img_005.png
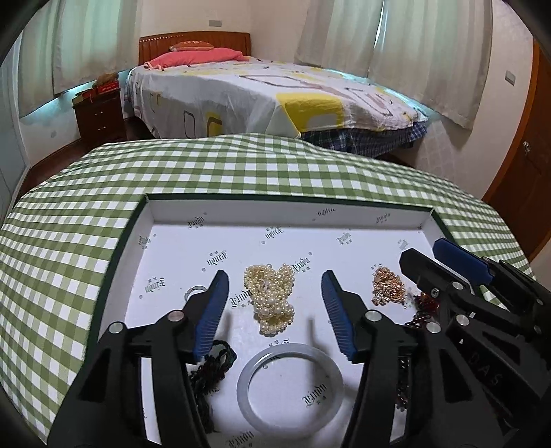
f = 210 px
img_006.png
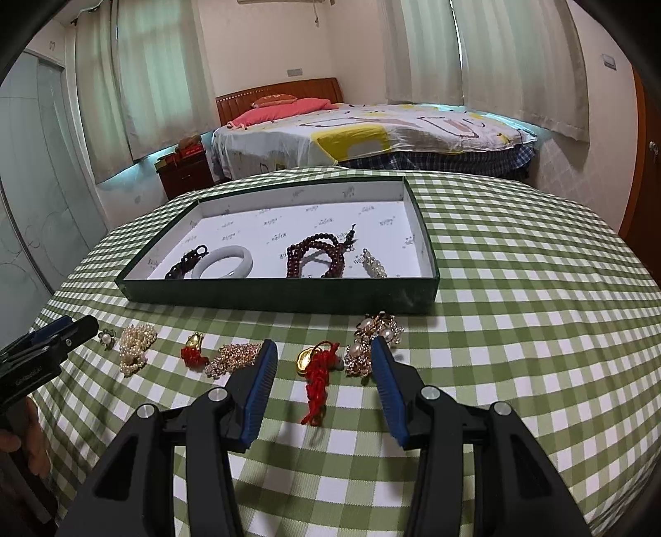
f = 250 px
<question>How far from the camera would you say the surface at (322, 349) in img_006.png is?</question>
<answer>~6.7 inches</answer>
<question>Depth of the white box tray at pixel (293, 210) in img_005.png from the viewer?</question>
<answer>~8.0 inches</answer>
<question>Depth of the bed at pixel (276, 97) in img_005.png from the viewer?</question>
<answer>~14.7 inches</answer>
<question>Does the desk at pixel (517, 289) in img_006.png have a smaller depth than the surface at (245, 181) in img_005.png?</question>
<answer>yes</answer>
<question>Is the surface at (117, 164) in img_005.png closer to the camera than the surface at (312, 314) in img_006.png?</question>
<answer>no</answer>
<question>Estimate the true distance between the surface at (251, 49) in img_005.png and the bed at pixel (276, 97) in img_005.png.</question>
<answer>~101.1 inches</answer>
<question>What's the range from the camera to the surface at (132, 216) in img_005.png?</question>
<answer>~6.0 inches</answer>
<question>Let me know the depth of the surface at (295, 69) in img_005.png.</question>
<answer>~42.7 inches</answer>
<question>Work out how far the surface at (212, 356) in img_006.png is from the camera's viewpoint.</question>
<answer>~6.9 inches</answer>
